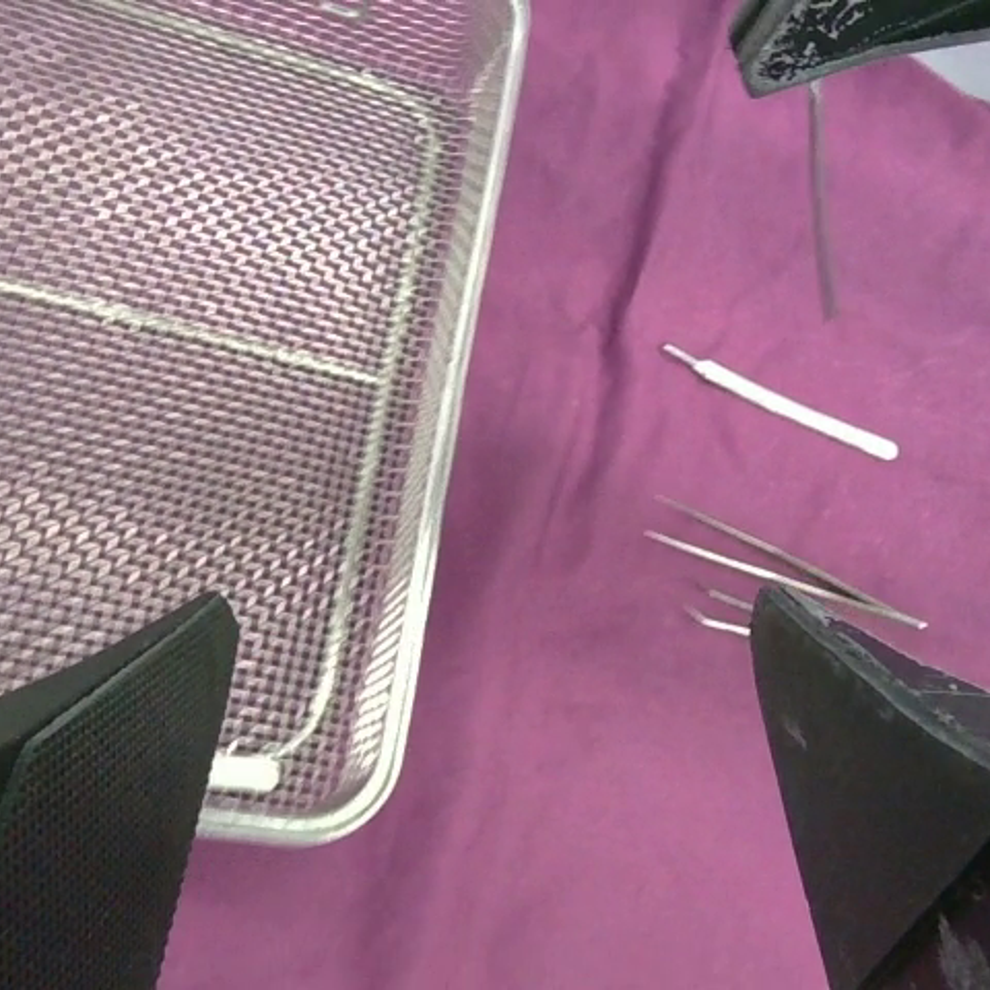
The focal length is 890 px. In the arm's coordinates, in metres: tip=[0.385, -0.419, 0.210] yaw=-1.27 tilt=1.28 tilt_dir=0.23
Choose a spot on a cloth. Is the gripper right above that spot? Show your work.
Cloth: at (572, 856)
Going straight down, the gripper lands at: (401, 721)
Offset right in the image ≈ 0.073 m
Offset up in the image ≈ -0.034 m
Image right, in the arm's axes = (cos(yaw), sin(yaw)) = (cos(-1.27), sin(-1.27)) = (0.296, -0.955)
Image up, in the arm's axes = (-sin(yaw), cos(yaw)) = (0.955, 0.296)
Move = offset right * image right + offset up * image up = 0.073 * (0.296, -0.955) + (-0.034) * (0.955, 0.296) = (-0.011, -0.080) m
New position = tip + move = (0.385, -0.419) + (-0.011, -0.080) = (0.374, -0.499) m
Length of the move = sqrt((-0.011)^2 + (-0.080)^2) = 0.081 m
Lined up (within 0.02 m)? 0.081 >= 0.02, so no
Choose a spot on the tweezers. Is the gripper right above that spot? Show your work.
Tweezers: at (859, 599)
Going straight down, the gripper lands at: (401, 721)
Offset right in the image ≈ 0.209 m
Offset up in the image ≈ 0.071 m
Image right, in the arm's axes = (cos(yaw), sin(yaw)) = (cos(-1.27), sin(-1.27)) = (0.296, -0.955)
Image up, in the arm's axes = (-sin(yaw), cos(yaw)) = (0.955, 0.296)
Move = offset right * image right + offset up * image up = 0.209 * (0.296, -0.955) + 0.071 * (0.955, 0.296) = (0.130, -0.179) m
New position = tip + move = (0.385, -0.419) + (0.130, -0.179) = (0.515, -0.598) m
Length of the move = sqrt(0.130^2 + (-0.179)^2) = 0.221 m
Lined up (within 0.02 m)? 0.221 >= 0.02, so no
